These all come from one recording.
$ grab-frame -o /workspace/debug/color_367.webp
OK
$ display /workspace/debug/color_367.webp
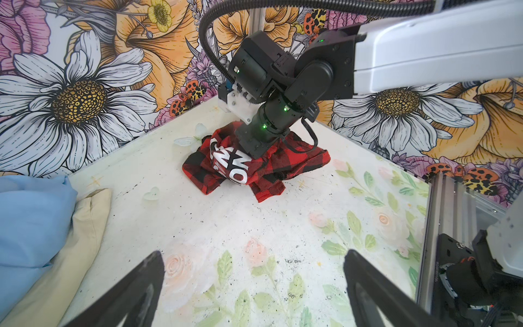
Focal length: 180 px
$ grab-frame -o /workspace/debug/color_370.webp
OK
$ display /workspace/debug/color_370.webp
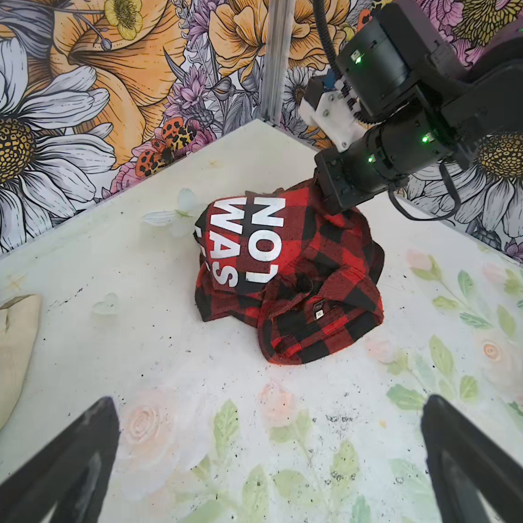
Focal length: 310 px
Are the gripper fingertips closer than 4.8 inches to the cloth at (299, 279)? nope
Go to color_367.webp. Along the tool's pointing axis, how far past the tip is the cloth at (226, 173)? 10.1 inches
